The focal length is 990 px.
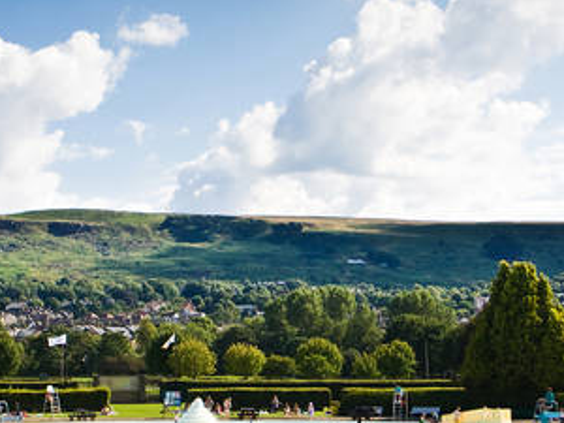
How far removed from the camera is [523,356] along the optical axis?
208 feet

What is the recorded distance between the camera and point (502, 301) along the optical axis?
212ft

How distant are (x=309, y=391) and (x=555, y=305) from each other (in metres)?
19.1

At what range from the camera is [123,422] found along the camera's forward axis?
61.9 m

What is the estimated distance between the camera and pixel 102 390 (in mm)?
68574

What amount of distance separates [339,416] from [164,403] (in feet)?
44.1

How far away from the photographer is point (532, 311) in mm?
63750

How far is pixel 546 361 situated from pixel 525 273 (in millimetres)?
5816

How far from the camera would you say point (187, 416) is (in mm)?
58908

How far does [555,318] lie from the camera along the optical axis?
2519 inches

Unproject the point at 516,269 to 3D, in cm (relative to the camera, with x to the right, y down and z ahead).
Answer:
(1503, 378, 6518)

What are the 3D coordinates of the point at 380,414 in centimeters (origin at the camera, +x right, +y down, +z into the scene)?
(651, 1350, 6635)

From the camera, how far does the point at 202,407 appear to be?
60062mm

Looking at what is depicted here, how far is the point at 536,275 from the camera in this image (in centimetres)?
6603

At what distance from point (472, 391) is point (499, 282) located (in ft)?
24.0

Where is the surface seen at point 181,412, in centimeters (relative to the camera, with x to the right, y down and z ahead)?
(-624, 1244, 6097)

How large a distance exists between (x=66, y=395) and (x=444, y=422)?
83.4 feet
